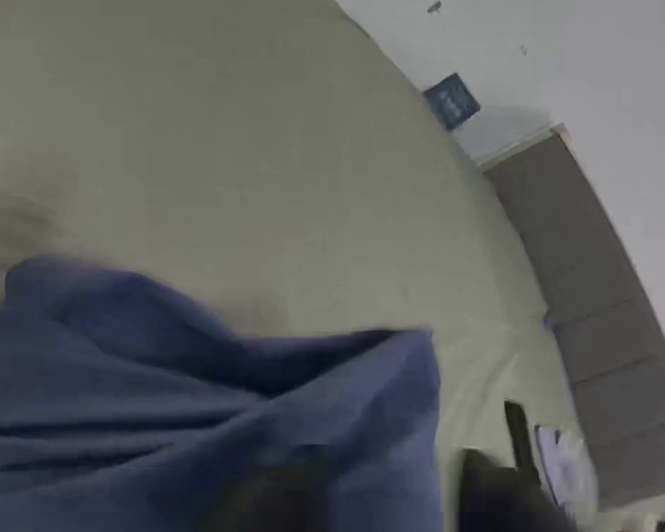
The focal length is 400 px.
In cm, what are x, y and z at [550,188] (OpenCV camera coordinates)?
(66.4, -25.0, 109.6)

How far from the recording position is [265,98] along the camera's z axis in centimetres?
35.0

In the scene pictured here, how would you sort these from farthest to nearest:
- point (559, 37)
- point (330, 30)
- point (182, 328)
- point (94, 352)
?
point (559, 37) > point (330, 30) > point (182, 328) > point (94, 352)

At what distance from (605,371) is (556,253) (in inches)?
14.30

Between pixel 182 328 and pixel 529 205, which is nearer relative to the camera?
pixel 182 328

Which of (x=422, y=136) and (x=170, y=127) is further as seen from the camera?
(x=422, y=136)

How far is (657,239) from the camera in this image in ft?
5.631

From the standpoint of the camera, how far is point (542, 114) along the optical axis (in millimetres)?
1157

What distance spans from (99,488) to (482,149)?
1418 mm

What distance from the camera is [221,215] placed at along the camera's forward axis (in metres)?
0.254

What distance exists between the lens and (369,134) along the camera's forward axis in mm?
518

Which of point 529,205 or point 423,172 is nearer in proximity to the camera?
point 423,172

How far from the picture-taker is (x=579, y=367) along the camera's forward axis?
82.6 centimetres

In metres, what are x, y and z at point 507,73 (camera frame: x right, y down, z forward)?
(0.505, -0.593, 1.045)

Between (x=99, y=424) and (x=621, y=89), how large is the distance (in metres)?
1.532

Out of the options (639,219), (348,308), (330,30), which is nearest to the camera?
(348,308)

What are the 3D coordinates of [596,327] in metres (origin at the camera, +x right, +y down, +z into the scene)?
(0.651, 0.149, 0.838)

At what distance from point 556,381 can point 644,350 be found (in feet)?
0.813

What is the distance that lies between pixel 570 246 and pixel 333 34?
2.727 ft

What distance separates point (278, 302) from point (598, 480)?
88.3cm

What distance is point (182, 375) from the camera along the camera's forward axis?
0.537 ft

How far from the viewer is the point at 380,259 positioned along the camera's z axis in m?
0.400

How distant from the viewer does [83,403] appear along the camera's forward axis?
127 millimetres
